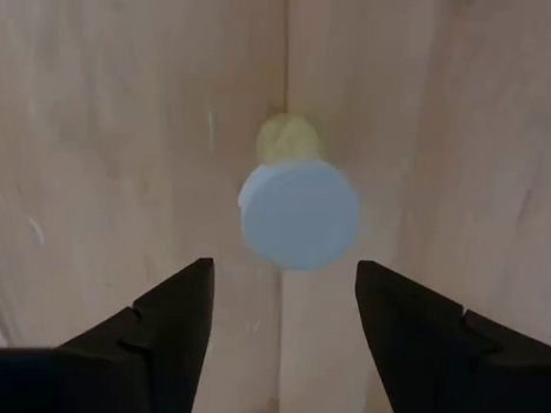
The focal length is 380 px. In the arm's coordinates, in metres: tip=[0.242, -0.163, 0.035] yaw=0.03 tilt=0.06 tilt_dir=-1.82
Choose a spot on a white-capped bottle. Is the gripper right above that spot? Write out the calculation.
White-capped bottle: pixel (298, 212)
Going straight down, the gripper lands at: (284, 209)
Gap right in the image ≈ 0.001 m
Gap up in the image ≈ 0.024 m
Image right, in the arm's axes = (cos(yaw), sin(yaw)) = (cos(0.03), sin(0.03)) = (1.000, 0.030)
Image up, in the arm's axes = (-sin(yaw), cos(yaw)) = (-0.030, 1.000)
Move = gap right * image right + gap up * image up = 0.001 * (1.000, 0.030) + 0.024 * (-0.030, 1.000) = (0.000, 0.024) m
New position = tip + move = (0.242, -0.163) + (0.000, 0.024) = (0.242, -0.139) m
Length of the move = sqrt(0.000^2 + 0.024^2) = 0.024 m
Lined up (within 0.02 m)? 0.024 >= 0.02, so no
